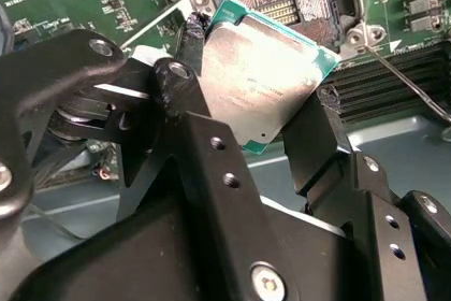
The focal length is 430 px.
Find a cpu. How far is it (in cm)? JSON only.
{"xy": [257, 76], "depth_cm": 14.7}
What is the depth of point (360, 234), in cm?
9.3
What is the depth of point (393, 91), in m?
0.252
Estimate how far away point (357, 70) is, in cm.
24.4
